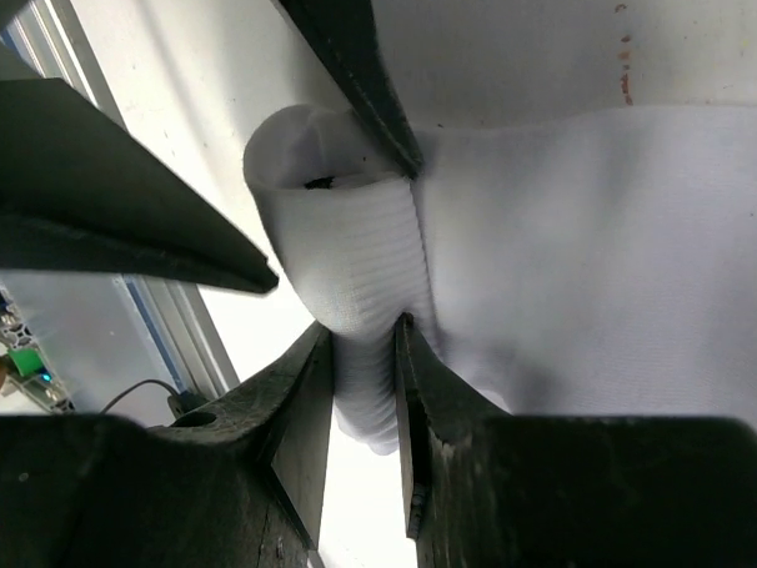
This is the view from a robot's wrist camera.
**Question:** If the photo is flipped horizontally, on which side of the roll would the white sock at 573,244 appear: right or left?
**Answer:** left

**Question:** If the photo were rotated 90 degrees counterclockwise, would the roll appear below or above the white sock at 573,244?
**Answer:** below

